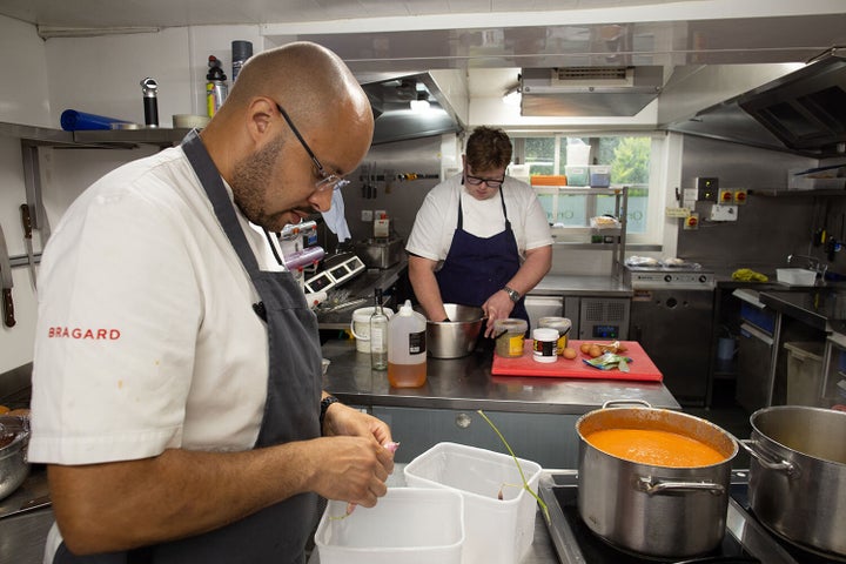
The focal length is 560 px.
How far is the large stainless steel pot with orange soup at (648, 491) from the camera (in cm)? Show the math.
Opposite edges: (577, 479), (730, 479)
Real size ≈ 26.1 cm
Apparent size = 730 - 577 = 153 px
Depth = focal length · real size / apparent size = 560 · 26.1 / 153 = 95.5 cm
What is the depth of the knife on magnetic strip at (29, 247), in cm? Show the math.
Opposite edges: (23, 203), (35, 289)
Real size ≈ 34.7 cm
Apparent size = √((35 - 23)² + (289 - 203)²) = 87 px
Depth = focal length · real size / apparent size = 560 · 34.7 / 87 = 223.4 cm
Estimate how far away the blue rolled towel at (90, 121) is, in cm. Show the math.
Opposite edges: (63, 110), (125, 123)
Real size ≈ 23.6 cm
Apparent size = √((125 - 63)² + (123 - 110)²) = 63 px
Depth = focal length · real size / apparent size = 560 · 23.6 / 63 = 209.8 cm
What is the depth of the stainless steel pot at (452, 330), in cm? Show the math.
Opposite edges: (426, 331), (482, 331)
Real size ≈ 23.9 cm
Apparent size = 482 - 426 = 56 px
Depth = focal length · real size / apparent size = 560 · 23.9 / 56 = 239.0 cm
